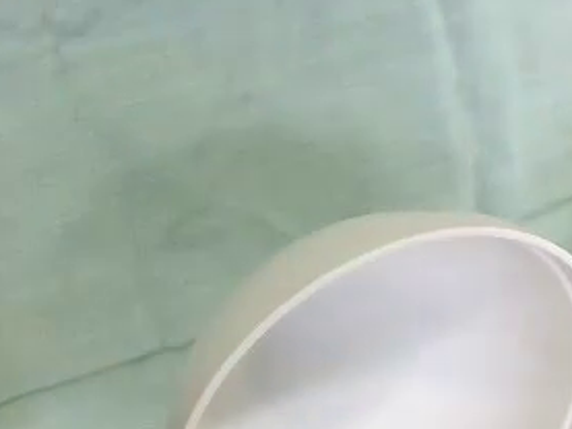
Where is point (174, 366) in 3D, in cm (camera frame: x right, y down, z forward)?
(-3.4, 4.6, 22.4)

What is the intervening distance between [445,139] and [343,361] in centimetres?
9.6

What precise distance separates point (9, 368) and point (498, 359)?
0.14 m

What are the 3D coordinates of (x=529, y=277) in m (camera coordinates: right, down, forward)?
(0.055, 0.014, 0.162)

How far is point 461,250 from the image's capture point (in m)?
0.16

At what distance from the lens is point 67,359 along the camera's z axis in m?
0.21

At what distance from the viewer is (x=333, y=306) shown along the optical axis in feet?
0.54

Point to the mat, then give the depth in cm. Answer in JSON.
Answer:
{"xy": [213, 21], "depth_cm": 20.1}

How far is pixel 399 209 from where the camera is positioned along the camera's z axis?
23.8cm

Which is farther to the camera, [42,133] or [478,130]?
[478,130]

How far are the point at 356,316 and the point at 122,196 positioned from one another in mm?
78

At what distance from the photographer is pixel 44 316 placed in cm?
20.6

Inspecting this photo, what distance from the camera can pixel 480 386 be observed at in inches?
7.04

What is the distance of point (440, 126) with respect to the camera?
235 mm

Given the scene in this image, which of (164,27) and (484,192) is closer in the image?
(164,27)

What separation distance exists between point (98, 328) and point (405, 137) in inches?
4.35

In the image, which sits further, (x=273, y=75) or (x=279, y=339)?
(x=273, y=75)

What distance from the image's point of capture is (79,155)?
198mm

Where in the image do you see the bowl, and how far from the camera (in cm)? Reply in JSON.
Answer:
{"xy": [420, 403], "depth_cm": 18.0}
